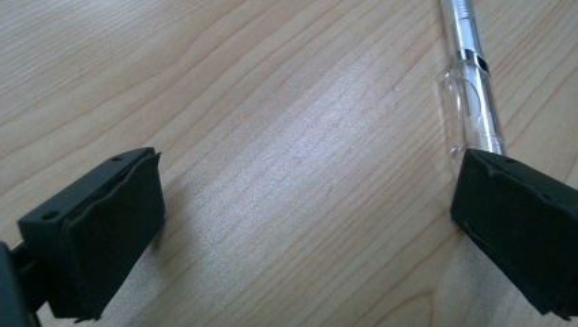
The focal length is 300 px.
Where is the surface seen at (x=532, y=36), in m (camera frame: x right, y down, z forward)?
(0.106, -0.056, 0.128)

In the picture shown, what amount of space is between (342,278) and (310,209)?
0.024 meters

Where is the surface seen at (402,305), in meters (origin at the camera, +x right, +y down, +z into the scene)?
(0.034, 0.042, 0.087)

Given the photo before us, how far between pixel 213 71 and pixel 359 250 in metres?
0.087

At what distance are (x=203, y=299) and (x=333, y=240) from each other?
0.141 ft

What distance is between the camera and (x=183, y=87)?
0.381 feet

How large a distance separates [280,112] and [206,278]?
63 millimetres

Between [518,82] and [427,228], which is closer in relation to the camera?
[427,228]

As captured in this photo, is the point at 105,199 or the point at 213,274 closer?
the point at 105,199

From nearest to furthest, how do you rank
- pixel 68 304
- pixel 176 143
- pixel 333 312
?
pixel 68 304 → pixel 333 312 → pixel 176 143

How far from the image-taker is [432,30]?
0.129 metres

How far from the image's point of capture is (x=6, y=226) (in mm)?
95

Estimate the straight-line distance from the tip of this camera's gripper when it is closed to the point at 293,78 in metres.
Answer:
0.038

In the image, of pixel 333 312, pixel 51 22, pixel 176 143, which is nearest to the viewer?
pixel 333 312

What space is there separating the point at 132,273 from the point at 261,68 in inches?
3.39

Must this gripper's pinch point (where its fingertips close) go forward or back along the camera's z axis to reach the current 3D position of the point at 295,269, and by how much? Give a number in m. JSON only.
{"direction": "back", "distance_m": 0.021}

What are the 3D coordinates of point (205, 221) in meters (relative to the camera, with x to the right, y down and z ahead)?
(-0.027, 0.019, 0.096)

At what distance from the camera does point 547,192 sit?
6.0 cm

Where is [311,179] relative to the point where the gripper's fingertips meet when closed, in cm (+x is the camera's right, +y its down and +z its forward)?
(-0.2, 0.3, -0.9)

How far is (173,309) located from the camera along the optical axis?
0.086 metres

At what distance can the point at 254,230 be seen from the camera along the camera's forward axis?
0.095m

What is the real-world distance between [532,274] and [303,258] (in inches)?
2.22

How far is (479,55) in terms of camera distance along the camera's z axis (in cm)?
11.3

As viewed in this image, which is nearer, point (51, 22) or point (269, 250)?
point (269, 250)

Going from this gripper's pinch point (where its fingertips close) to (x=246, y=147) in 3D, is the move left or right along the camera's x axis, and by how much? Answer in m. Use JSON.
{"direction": "left", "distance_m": 0.025}

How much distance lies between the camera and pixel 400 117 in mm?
112

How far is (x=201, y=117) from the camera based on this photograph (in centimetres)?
11.1
